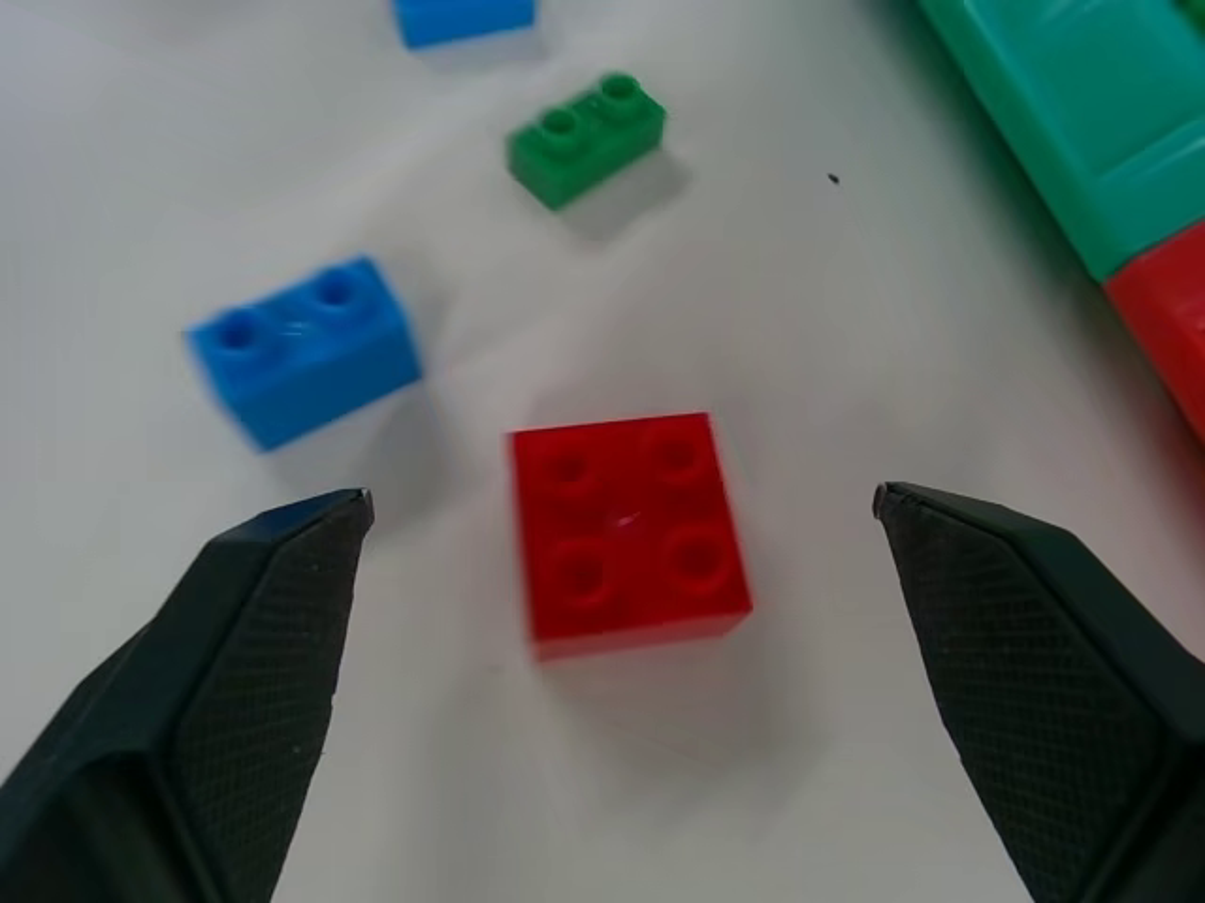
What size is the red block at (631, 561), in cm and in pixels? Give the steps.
Real span ≈ 3.5 cm
Edges: (614, 423), (642, 645)
Span in pixels = sqrt((642 - 614)^2 + (645 - 423)^2) = 224 px
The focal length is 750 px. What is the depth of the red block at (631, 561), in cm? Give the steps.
Depth = focal length * real span / span in pixels = 750 * 3.5 / 224 = 11.7 cm
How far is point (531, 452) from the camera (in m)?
0.116
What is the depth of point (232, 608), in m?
0.066
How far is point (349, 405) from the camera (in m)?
0.141
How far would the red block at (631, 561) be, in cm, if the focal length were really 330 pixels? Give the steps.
Depth = focal length * real span / span in pixels = 330 * 3.5 / 224 = 5.2 cm
